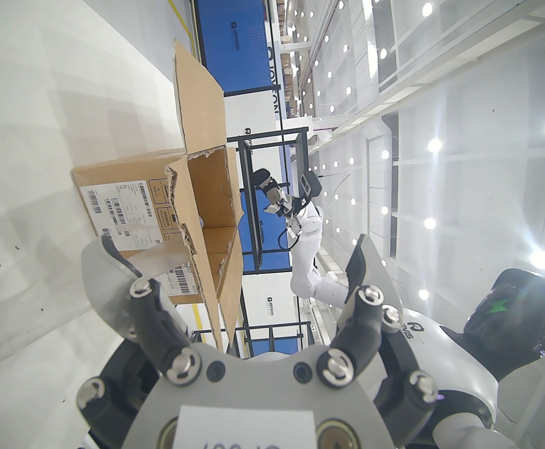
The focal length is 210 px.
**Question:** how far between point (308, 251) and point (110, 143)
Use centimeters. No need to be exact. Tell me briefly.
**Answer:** ~59 cm

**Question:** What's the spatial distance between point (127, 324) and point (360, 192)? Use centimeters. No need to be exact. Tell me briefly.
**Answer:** approx 647 cm

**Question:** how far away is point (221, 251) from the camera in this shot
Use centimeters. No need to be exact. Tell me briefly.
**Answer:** About 48 cm.

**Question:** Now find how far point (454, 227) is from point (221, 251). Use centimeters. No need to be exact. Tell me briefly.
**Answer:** 492 cm or so.

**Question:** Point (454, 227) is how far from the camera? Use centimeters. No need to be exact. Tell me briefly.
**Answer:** 365 cm from the camera.

